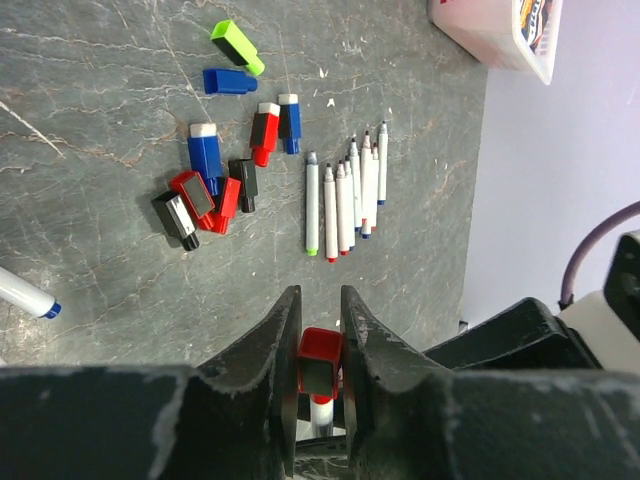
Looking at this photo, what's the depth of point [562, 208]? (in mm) 698 mm
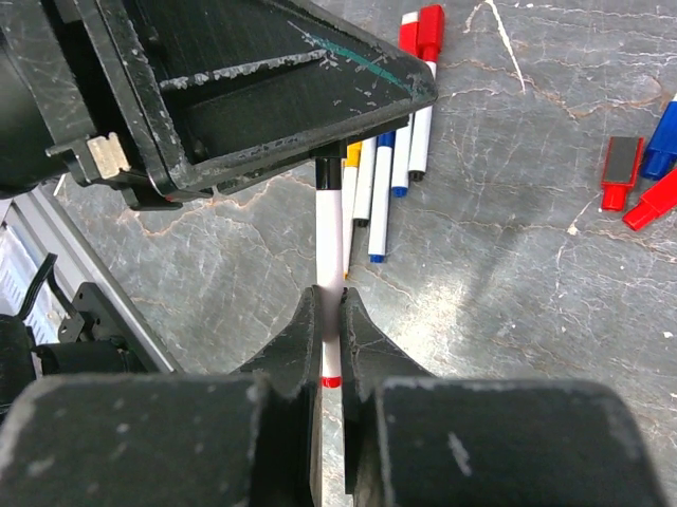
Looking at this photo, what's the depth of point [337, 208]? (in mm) 139 mm
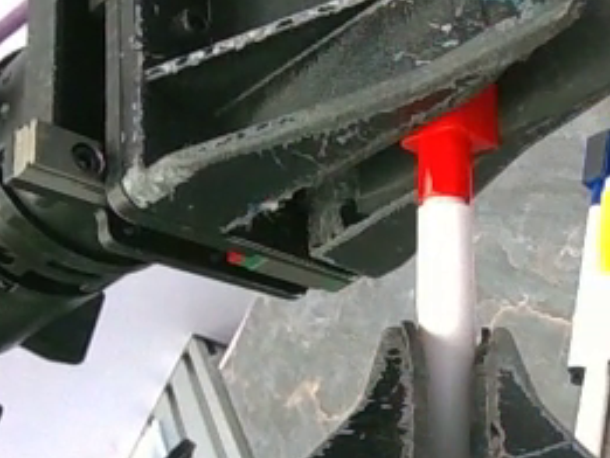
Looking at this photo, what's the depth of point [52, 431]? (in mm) 730 mm
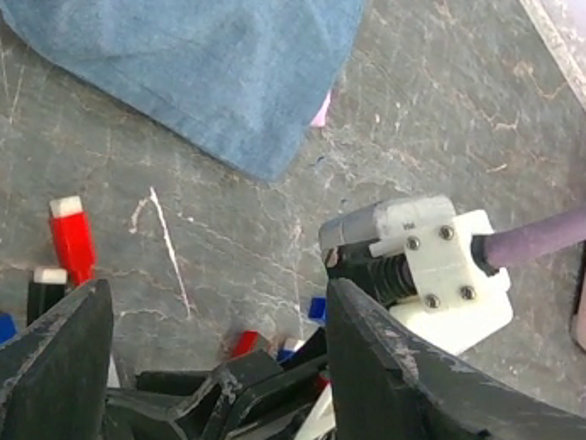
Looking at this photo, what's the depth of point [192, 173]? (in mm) 334 mm
